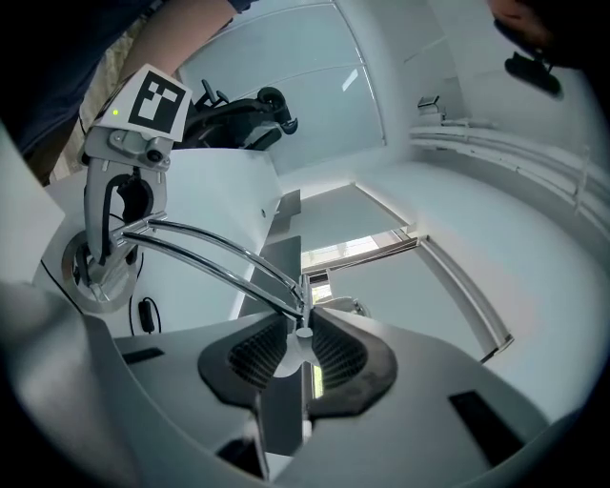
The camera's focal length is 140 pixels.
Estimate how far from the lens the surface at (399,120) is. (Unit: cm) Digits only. 143.9
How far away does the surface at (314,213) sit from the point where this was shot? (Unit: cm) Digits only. 144.3
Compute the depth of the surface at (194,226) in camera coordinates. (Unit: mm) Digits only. 408
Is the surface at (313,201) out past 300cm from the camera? Nope.
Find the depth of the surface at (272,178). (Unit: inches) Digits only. 60.5
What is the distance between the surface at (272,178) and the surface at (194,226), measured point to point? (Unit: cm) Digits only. 130.5
